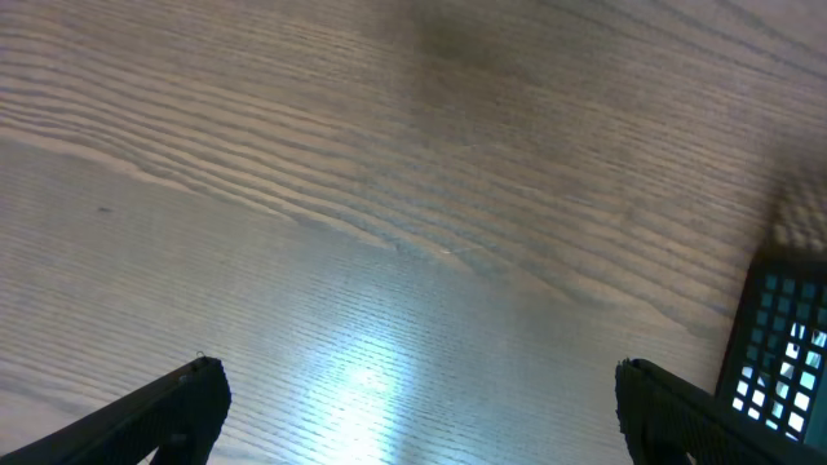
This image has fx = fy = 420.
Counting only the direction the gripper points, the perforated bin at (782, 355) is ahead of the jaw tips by 5.4 inches.
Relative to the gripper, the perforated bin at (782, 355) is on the right.
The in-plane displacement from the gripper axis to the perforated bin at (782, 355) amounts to 9.4 inches to the right and 4.6 inches down.
